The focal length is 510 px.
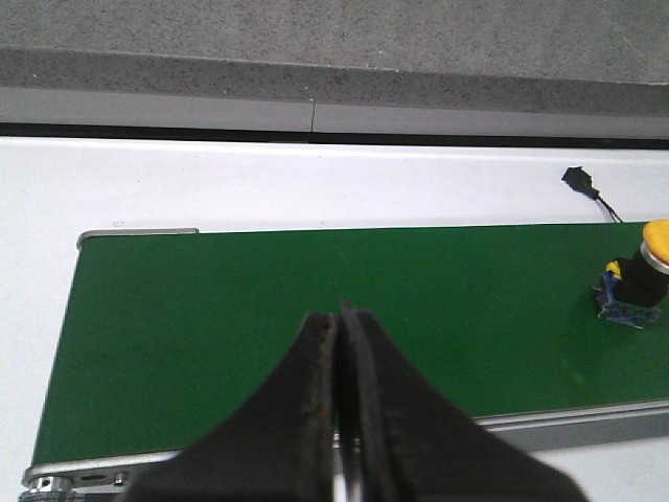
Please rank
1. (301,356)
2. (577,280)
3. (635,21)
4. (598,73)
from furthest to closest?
(635,21), (598,73), (577,280), (301,356)

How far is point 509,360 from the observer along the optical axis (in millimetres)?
329

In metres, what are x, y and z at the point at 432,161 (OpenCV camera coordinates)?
(0.106, -0.073, 0.564)

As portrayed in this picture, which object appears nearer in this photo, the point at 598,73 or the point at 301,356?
the point at 301,356

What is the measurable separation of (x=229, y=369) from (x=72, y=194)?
26.5cm

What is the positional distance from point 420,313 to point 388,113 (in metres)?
0.270

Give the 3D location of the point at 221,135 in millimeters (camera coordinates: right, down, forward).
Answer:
(-122, -98, 546)

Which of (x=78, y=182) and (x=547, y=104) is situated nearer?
(x=78, y=182)

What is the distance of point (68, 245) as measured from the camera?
0.426m

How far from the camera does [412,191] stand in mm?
527

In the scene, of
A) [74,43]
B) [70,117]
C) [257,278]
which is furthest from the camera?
[70,117]

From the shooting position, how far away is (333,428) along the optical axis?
85mm

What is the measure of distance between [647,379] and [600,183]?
30.1 cm

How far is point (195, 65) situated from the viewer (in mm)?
469

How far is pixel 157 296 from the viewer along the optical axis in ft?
1.075

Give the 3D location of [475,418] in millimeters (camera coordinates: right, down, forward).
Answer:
(81, 111, 301)

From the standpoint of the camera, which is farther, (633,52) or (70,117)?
(633,52)

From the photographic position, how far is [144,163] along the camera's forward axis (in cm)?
50.2

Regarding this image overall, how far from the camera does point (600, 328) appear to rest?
1.155ft

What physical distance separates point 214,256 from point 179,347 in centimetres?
7.1

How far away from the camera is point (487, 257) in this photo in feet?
1.263

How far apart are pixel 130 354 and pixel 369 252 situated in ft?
0.563

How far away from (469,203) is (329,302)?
245 millimetres
